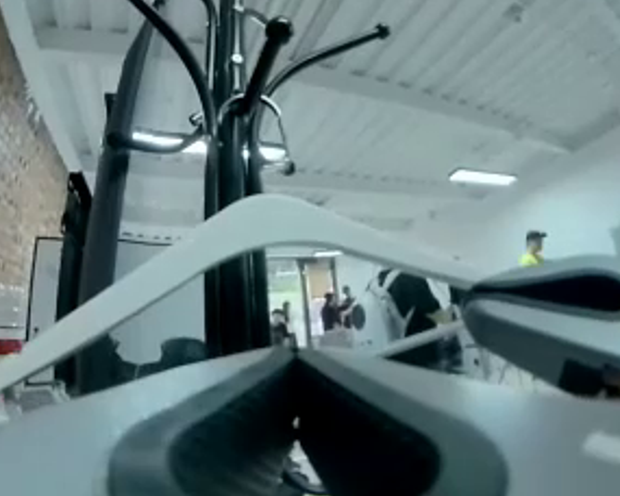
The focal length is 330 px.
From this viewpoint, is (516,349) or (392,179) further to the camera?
(392,179)

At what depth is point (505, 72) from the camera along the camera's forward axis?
2.255 metres

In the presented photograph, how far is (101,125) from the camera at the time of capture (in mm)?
2273

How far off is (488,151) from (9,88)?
173.29 inches

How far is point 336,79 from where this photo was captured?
6.832ft

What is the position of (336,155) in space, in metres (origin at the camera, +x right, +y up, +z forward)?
(0.284, 0.961, 3.334)

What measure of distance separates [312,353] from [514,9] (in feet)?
8.344

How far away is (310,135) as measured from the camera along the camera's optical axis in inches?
114.43

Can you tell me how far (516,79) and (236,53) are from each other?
3011 millimetres

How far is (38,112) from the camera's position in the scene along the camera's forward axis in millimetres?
1426

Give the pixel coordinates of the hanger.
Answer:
(220, 238)

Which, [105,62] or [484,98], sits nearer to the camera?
[105,62]

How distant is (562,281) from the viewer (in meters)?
0.168

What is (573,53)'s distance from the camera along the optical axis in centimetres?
202.2

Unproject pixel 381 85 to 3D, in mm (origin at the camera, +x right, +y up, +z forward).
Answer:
(561, 1199, 2252)

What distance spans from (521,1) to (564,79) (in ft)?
4.158

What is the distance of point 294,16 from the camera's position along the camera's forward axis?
1599mm

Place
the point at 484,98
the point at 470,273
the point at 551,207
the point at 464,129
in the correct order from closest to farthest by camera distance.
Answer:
the point at 470,273 → the point at 484,98 → the point at 464,129 → the point at 551,207
